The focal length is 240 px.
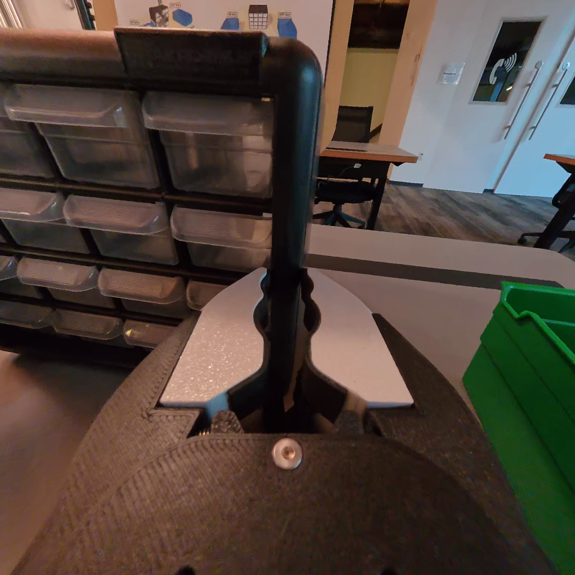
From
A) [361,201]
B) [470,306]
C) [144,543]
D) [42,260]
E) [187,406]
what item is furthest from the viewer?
[361,201]

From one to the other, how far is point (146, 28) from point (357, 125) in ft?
7.952

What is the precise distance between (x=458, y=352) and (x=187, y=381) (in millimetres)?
285

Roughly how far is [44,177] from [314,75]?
0.151m

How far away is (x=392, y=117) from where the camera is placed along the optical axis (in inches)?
166.81

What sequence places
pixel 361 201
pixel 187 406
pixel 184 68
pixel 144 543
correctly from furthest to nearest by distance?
pixel 361 201 > pixel 184 68 > pixel 187 406 > pixel 144 543

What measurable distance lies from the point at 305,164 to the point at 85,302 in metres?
0.191

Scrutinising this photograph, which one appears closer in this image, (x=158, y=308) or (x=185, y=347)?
(x=185, y=347)

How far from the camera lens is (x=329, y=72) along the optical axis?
1.007ft

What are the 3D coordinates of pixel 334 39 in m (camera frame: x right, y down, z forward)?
(0.058, -0.304, 0.295)

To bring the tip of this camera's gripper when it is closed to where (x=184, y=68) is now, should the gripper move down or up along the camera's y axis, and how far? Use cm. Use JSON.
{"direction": "up", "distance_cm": 6.9}

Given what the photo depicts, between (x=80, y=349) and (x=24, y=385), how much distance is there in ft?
0.165

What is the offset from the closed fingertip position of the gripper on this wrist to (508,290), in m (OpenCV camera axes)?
(0.163, 0.010, 0.032)

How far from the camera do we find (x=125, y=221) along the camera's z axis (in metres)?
0.127

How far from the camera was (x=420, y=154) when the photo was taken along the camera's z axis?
3.853 meters

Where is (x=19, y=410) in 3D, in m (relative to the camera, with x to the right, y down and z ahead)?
(-0.204, 0.094, 0.184)

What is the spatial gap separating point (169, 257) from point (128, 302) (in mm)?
59

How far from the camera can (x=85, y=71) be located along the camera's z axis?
92 mm

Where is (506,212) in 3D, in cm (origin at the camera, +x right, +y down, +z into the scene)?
(287.4, -98.0, 316.4)

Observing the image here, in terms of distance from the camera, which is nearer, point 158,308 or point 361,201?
point 158,308

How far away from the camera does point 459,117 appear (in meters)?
3.516

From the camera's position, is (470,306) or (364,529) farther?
(470,306)

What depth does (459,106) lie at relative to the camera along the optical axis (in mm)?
3450

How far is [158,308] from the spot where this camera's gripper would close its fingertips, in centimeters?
10.2

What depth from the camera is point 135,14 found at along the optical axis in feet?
1.035

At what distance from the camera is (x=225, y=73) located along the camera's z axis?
84mm

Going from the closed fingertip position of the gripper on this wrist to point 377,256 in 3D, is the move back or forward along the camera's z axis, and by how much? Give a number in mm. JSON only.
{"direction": "forward", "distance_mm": 285}
